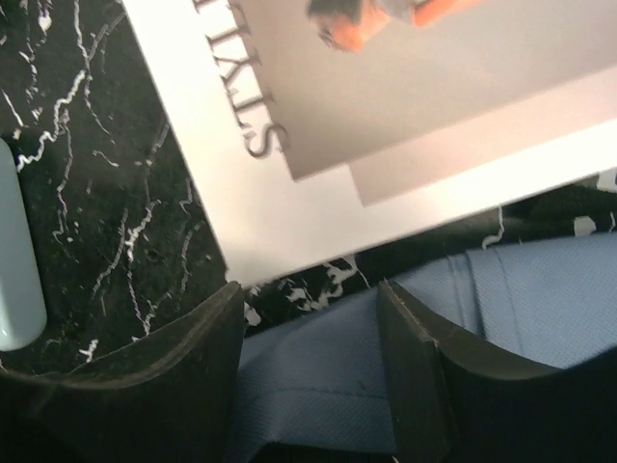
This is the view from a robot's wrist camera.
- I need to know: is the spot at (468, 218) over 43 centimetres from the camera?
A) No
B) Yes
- A
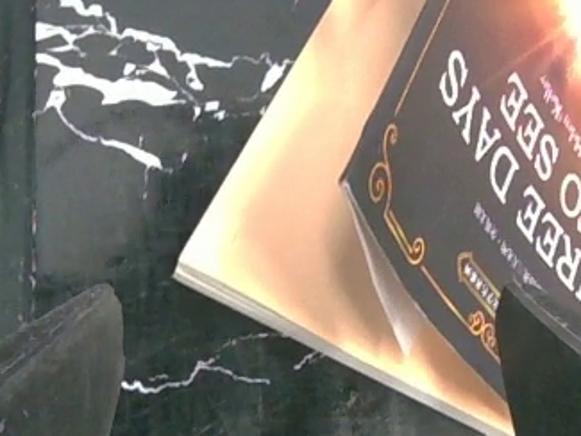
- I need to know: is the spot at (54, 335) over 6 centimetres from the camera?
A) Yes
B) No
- A
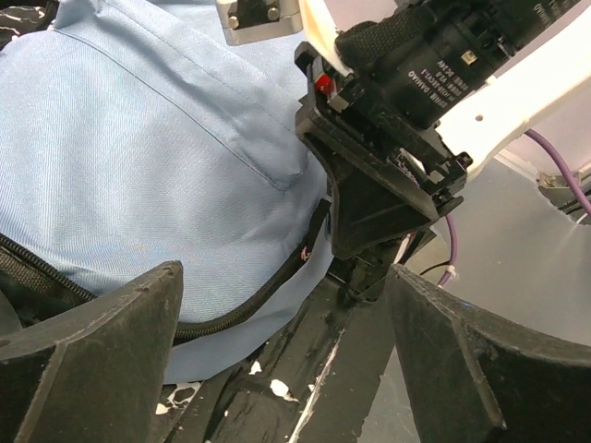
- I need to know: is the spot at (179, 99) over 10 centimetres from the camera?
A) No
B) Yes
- B
